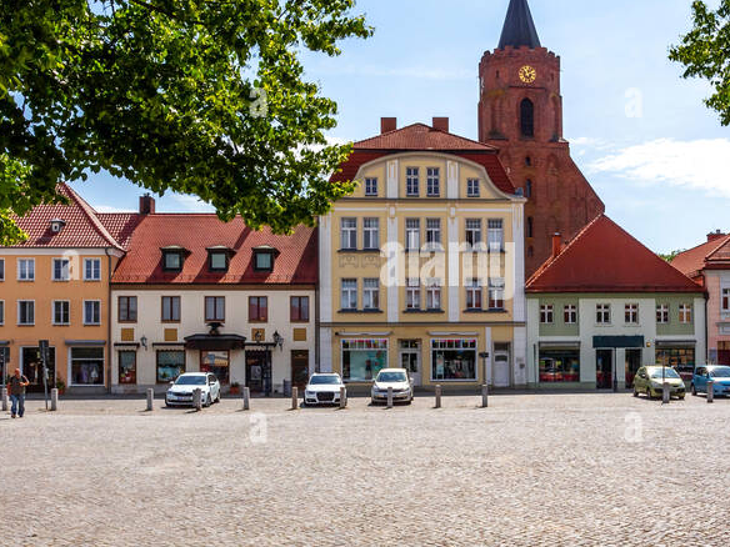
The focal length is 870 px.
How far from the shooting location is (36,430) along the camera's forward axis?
1013 inches

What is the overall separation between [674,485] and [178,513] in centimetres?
708

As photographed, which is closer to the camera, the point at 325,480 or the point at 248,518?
the point at 248,518

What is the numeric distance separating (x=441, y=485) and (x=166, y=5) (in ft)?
28.2

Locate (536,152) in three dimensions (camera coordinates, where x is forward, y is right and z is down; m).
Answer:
(71.80, 14.43, -9.97)

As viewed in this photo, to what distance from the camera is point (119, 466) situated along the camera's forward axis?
16228mm

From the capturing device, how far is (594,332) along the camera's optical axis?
51.5 meters

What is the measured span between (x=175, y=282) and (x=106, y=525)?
43.6m

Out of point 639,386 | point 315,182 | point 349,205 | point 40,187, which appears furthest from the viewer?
point 349,205

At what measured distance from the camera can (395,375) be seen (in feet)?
129

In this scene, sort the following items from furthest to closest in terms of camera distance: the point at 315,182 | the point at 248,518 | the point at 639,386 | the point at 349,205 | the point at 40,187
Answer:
the point at 349,205, the point at 639,386, the point at 248,518, the point at 315,182, the point at 40,187

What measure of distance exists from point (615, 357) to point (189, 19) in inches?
1909

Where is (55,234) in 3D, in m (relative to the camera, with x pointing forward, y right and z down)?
(54.85, -18.59, -2.25)

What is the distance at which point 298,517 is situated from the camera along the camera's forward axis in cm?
1039

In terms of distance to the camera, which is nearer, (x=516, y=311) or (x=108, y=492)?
(x=108, y=492)

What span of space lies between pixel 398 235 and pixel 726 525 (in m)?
42.8

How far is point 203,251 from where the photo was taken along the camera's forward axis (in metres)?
54.7

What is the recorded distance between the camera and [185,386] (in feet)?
125

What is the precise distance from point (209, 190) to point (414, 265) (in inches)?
1771

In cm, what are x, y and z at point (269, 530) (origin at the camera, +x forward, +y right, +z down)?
(964, -105, 288)

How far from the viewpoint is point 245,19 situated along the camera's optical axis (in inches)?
261

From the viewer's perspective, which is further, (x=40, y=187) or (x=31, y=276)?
(x=31, y=276)

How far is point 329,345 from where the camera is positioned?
5152 centimetres
